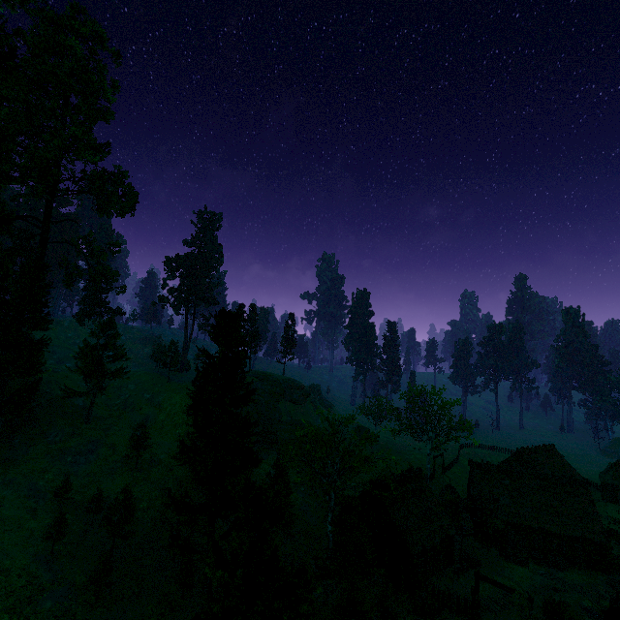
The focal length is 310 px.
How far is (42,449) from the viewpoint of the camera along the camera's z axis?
4075 centimetres

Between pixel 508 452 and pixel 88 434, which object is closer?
pixel 88 434

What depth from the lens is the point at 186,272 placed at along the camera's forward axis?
77062 millimetres

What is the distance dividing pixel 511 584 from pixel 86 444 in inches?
2061

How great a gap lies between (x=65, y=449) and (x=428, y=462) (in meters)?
52.0

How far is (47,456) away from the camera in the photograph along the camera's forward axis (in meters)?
39.9

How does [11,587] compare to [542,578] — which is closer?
[11,587]

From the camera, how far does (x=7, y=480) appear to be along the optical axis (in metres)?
34.8

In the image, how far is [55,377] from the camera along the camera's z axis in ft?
184

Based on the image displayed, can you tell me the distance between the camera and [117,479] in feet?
130

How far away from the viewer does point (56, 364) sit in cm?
6819

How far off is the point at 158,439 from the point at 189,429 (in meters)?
4.93

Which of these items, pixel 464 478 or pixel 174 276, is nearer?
pixel 464 478

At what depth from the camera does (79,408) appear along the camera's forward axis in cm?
5106

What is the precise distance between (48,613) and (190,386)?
39.4 meters

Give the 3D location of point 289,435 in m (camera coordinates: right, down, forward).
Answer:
(-3.71, 22.36, 55.25)

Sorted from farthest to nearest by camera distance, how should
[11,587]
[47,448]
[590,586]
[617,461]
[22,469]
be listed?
[617,461] → [47,448] → [22,469] → [590,586] → [11,587]

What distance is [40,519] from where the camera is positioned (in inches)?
1238

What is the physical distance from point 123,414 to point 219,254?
42206 millimetres

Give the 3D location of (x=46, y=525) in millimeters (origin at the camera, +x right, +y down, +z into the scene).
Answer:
(-26302, 21555, 31000)

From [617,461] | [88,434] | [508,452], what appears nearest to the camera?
[88,434]

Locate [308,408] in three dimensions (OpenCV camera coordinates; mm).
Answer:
(-344, 23254, 73312)

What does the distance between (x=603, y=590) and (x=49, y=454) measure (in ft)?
207
